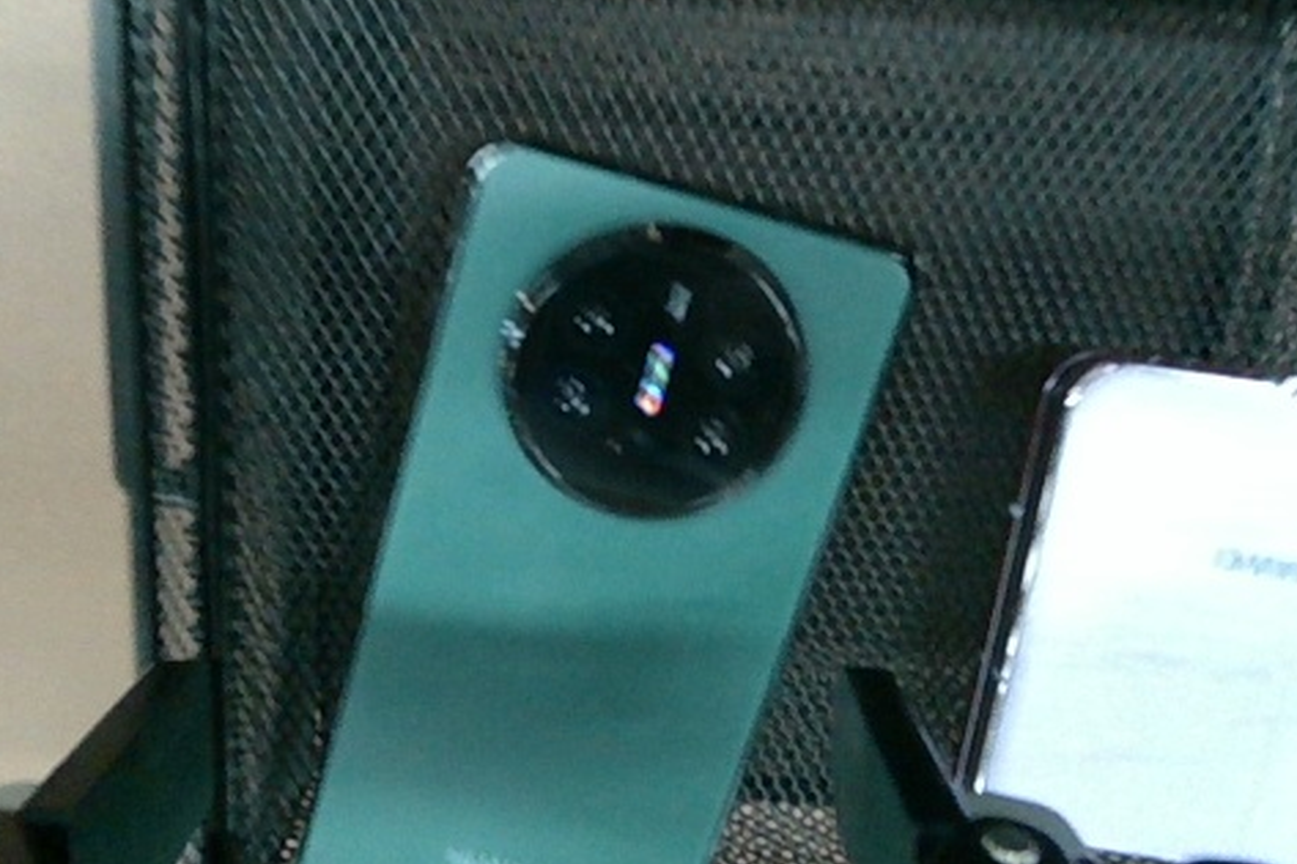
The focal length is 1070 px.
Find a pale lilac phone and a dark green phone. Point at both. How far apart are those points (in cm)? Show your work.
Pale lilac phone: at (1246, 610), depth: about 16.8 cm
Dark green phone: at (599, 632), depth: about 17.9 cm
Difference across the image: about 10.4 cm
Depth difference = 17.9 - 16.8 = 1.1 cm
Distance = sqrt(difference across the image^2 + depth difference^2) = sqrt(10.4^2 + 1.1^2) = 10.5 cm
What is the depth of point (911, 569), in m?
0.225
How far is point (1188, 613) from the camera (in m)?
0.169
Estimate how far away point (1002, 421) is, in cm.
22.0
